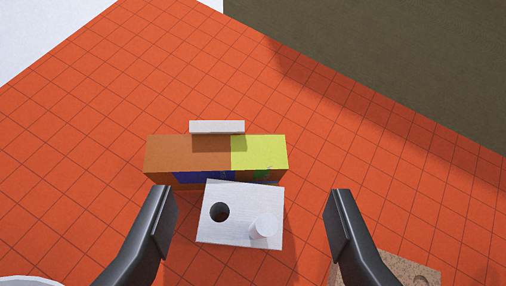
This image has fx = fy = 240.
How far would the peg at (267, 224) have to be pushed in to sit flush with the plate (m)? 0.063 m
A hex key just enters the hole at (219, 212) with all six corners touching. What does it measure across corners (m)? 0.018 m
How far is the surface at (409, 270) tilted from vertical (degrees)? 90 degrees
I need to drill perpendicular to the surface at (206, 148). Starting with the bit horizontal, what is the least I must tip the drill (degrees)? 90 degrees
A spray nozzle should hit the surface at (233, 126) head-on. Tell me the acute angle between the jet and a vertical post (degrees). 19 degrees
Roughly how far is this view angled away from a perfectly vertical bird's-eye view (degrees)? 24 degrees
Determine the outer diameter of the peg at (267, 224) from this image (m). 0.014 m
